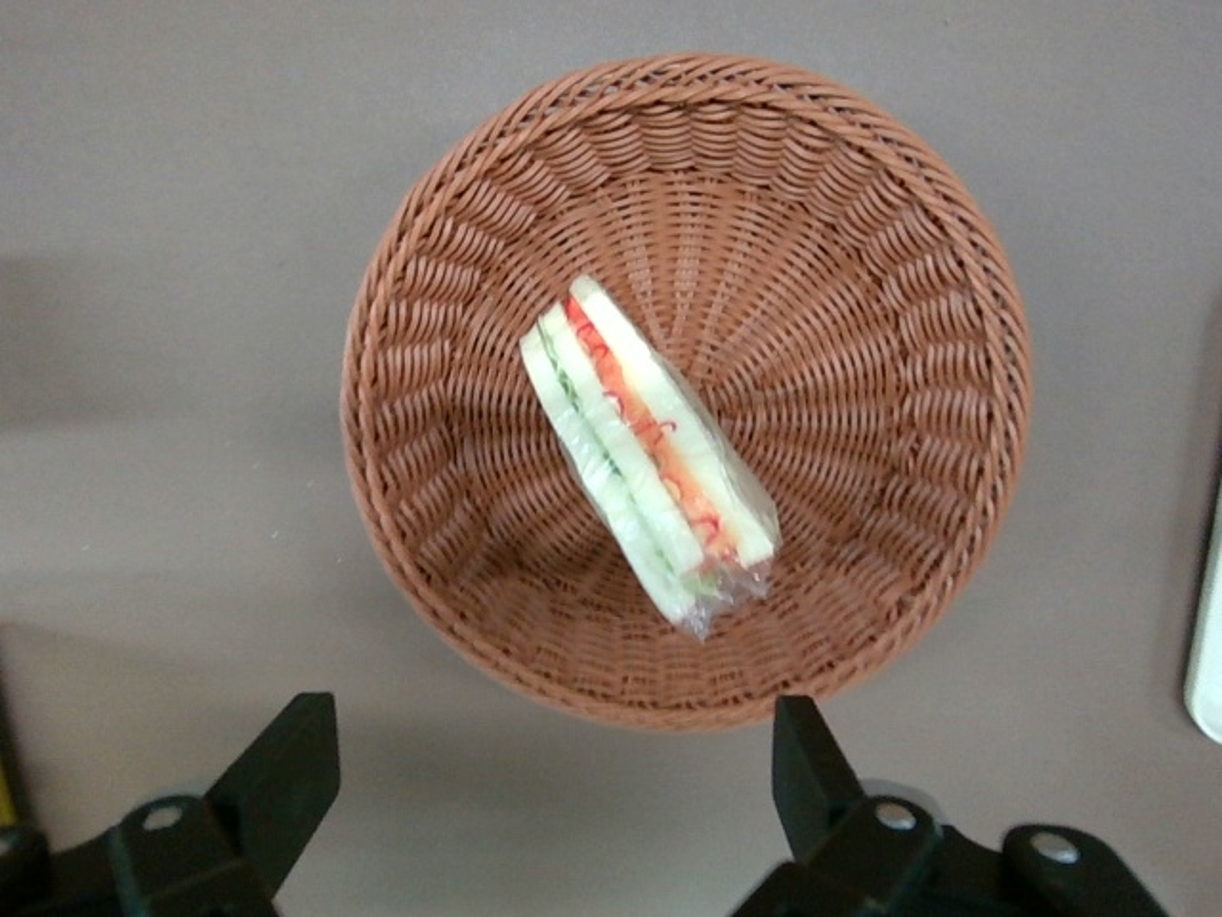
Q1. Check whether the basket measures more than 10 cm from side to side. Reply YES or NO.
A1. YES

Q2. Depth reading at the basket (centimetres)?
A2. Close to 33.3 cm.

